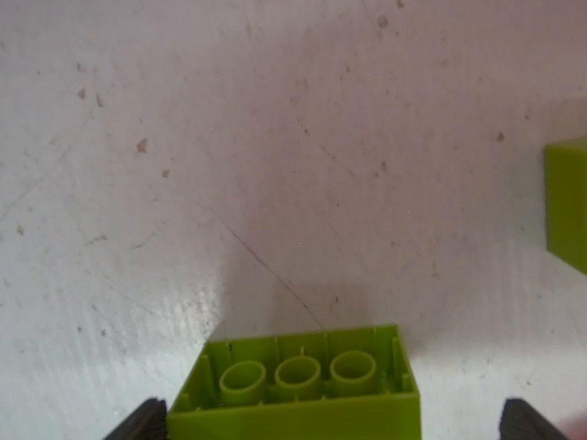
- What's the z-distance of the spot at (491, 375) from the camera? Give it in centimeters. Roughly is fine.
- It's about 12 centimeters away.
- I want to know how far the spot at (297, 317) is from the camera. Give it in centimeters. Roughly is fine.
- Estimated at 12 centimeters.
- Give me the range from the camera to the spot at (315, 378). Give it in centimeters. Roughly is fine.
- Estimated at 10 centimeters.
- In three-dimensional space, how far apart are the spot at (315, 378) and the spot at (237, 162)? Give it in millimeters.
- Looks like 61 millimeters.
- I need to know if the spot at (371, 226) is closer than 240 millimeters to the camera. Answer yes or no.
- Yes
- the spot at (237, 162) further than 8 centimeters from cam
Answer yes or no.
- Yes
